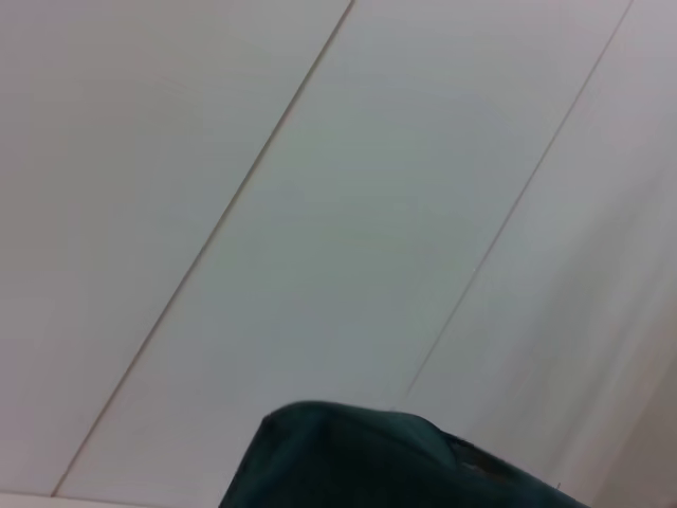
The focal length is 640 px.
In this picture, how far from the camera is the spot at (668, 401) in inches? 62.8
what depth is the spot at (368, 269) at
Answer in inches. 24.2
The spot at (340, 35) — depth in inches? 19.0
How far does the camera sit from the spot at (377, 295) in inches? 25.1
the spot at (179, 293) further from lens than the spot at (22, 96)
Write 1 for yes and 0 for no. 1
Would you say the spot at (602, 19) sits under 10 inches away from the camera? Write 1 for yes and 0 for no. 0
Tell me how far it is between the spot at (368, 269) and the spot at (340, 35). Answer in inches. 8.7
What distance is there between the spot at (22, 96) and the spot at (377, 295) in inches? 14.9
